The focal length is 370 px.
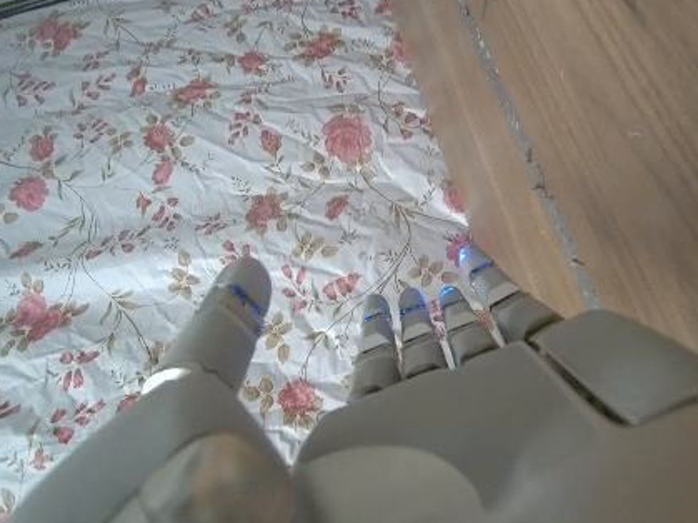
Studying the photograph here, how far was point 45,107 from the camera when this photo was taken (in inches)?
31.86

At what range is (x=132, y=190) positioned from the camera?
699mm

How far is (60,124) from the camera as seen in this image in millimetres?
782

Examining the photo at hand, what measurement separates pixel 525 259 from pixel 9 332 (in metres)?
0.740

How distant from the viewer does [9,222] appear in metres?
0.733

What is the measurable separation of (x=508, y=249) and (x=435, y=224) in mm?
188

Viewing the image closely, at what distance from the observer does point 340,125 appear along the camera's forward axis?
0.649m

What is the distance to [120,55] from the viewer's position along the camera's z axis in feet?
2.695

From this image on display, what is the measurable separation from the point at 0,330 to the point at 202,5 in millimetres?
635

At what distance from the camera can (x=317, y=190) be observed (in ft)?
2.062

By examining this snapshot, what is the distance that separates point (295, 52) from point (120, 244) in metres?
0.425

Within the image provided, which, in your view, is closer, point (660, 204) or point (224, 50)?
point (660, 204)

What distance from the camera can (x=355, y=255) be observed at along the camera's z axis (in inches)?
21.89

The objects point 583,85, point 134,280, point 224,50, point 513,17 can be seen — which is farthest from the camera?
point 224,50

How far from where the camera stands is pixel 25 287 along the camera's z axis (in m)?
0.673

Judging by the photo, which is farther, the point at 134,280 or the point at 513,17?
the point at 134,280

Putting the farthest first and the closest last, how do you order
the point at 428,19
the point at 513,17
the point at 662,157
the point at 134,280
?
the point at 134,280 → the point at 428,19 → the point at 513,17 → the point at 662,157

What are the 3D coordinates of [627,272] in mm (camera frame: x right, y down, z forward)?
(156, 5, 187)

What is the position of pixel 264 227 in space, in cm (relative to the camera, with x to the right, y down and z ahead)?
(-12.5, -4.7, 61.0)

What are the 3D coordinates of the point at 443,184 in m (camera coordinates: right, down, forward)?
(0.152, -0.111, 0.574)

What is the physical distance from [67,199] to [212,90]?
0.293 m

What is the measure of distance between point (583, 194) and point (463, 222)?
0.342m
